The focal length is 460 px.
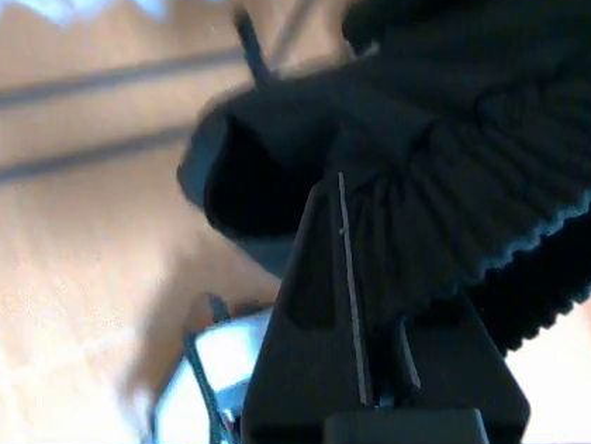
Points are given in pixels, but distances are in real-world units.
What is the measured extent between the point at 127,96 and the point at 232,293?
1.739 ft

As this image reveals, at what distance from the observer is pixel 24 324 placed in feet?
3.271

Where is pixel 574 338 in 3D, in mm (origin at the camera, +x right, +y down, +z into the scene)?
(859, 359, 1366)

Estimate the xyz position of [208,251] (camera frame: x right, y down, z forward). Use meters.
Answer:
(-0.203, 0.068, 1.113)

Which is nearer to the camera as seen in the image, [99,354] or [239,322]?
[239,322]

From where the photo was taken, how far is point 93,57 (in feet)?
3.612

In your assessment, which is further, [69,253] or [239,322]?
[69,253]

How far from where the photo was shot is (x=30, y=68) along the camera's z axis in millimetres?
1062

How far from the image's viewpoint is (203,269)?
110.4cm

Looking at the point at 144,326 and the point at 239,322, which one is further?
the point at 144,326

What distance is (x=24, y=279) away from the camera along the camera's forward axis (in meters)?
1.007

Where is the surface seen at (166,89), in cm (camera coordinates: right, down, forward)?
(-31.1, -32.4, 113.3)

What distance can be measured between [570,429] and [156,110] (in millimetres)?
1461

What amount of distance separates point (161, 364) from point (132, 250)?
0.865ft

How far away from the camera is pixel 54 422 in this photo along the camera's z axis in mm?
989

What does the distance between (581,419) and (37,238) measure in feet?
5.086

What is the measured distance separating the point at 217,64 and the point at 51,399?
84.9 centimetres

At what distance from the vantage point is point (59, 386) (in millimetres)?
1000

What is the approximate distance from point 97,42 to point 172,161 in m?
0.330

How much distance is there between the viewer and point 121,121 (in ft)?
3.598

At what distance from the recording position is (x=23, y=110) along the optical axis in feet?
3.431
